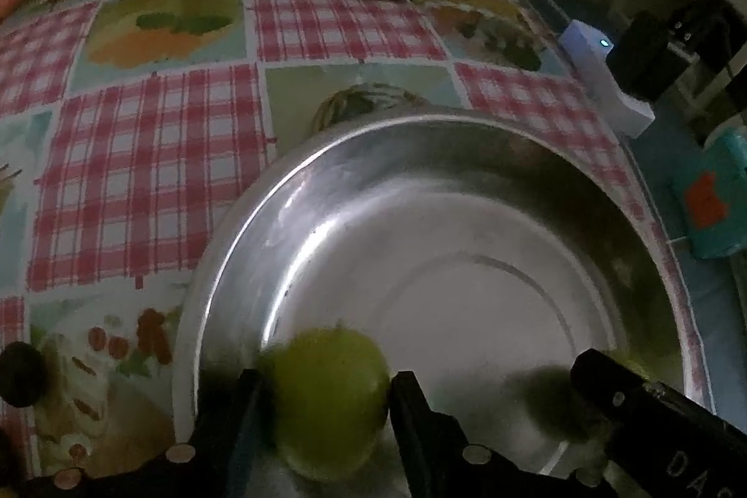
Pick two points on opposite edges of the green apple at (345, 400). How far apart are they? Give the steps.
Physical size ≈ 3.4 cm
Edges: (273, 416), (387, 391)
Size in pixels = √((387 - 273)² + (416 - 391)²) = 117 px
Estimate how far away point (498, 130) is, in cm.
16.2
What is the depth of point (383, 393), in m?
0.11
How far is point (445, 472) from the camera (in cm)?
7.1
